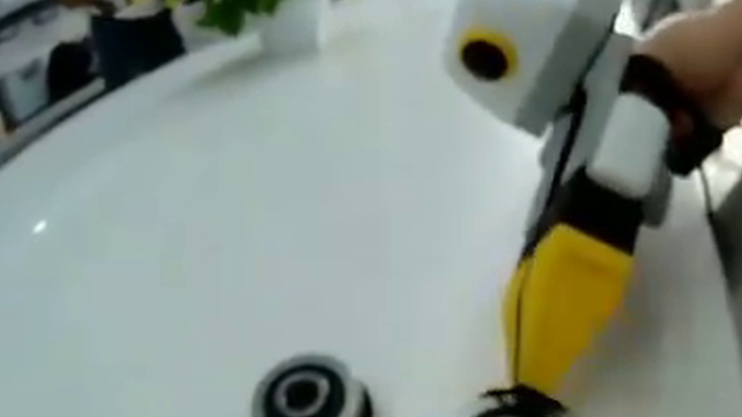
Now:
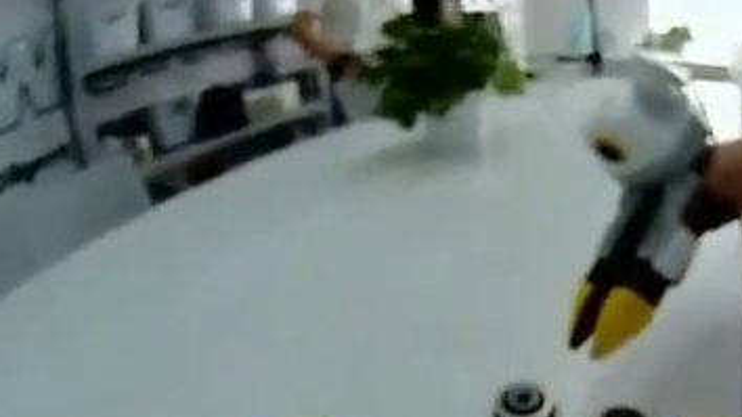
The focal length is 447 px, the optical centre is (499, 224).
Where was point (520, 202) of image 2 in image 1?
[354, 90]
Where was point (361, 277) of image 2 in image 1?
[137, 212]
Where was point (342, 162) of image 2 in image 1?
[166, 88]
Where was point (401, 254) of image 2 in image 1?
[191, 173]
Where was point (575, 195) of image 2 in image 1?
[426, 77]
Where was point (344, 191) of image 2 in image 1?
[156, 116]
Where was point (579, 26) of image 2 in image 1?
out of view
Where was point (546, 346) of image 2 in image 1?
[364, 282]
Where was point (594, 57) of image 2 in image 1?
out of view
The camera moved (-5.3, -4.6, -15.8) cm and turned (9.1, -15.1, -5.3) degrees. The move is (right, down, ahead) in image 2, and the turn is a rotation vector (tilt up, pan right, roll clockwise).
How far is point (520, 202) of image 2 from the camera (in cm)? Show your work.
Match in image 1: (354, 90)
Lens distortion: too large to triangulate
Estimated depth ~ 66.3 cm
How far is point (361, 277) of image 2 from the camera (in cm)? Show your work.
Match in image 1: (137, 212)
Lens distortion: too large to triangulate
Estimated depth ~ 50.1 cm
